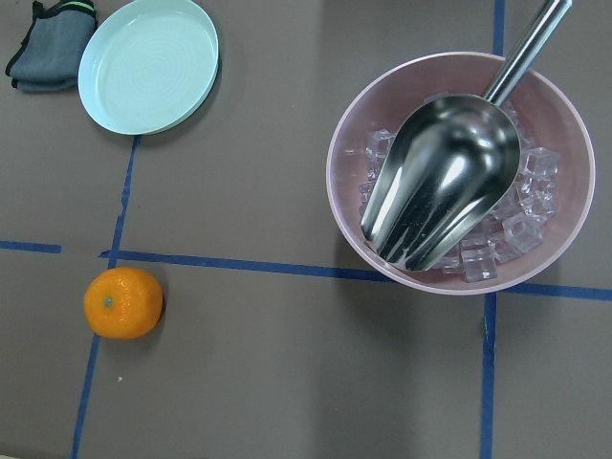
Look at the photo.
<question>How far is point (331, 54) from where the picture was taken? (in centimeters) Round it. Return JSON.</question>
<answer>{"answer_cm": 50}</answer>
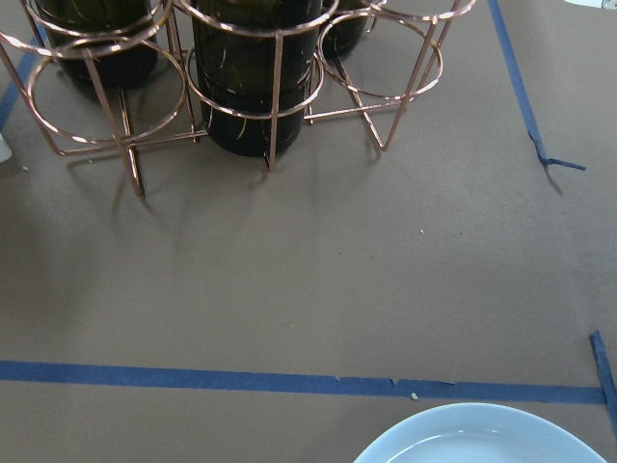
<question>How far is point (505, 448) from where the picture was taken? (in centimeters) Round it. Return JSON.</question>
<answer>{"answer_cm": 24}</answer>
